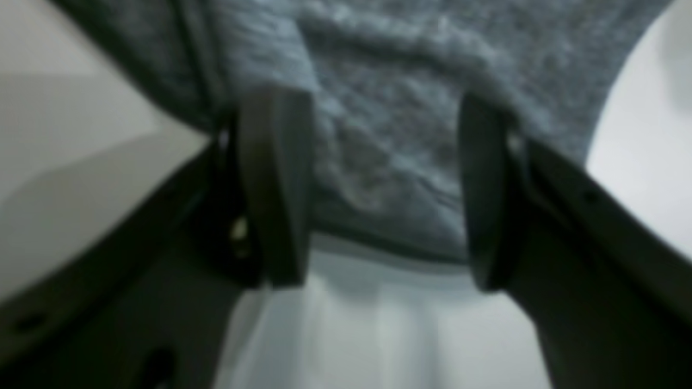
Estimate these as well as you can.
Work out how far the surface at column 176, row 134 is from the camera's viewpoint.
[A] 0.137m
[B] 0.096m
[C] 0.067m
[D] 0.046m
A
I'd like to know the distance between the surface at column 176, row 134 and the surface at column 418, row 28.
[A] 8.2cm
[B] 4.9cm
A
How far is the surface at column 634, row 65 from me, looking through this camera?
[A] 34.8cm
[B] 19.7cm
B
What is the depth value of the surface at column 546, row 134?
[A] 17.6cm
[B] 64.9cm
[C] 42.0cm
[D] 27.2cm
A
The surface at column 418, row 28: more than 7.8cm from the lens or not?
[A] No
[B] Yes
B
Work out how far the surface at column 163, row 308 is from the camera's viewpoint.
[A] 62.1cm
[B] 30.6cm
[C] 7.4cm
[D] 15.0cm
C
